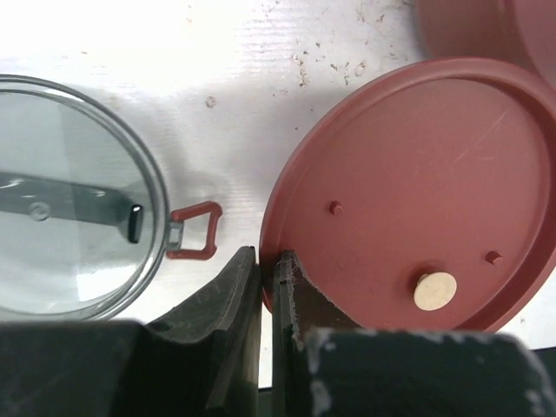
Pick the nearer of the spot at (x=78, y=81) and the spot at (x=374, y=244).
spot at (x=374, y=244)

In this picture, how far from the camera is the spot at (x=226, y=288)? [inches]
4

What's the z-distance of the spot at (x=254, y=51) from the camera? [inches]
9

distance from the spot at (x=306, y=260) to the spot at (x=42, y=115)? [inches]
7

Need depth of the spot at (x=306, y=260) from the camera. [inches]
6

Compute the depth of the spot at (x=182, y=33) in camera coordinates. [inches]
9

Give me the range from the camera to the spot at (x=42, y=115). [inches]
9

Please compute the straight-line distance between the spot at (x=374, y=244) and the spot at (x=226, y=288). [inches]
3

